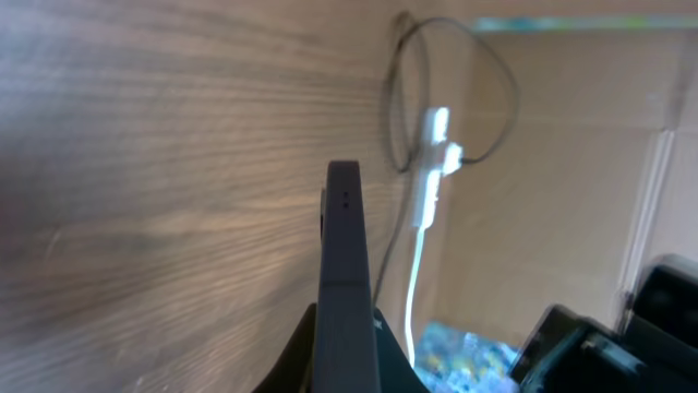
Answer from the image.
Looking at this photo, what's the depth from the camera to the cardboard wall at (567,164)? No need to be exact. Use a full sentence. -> From the lens, the cardboard wall at (567,164) is about 86 cm away.
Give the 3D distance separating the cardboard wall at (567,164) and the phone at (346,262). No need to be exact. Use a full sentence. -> Measured point to point, the cardboard wall at (567,164) and the phone at (346,262) are 95 cm apart.
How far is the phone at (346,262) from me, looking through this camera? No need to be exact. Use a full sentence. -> From the look of it, the phone at (346,262) is 8 cm from the camera.
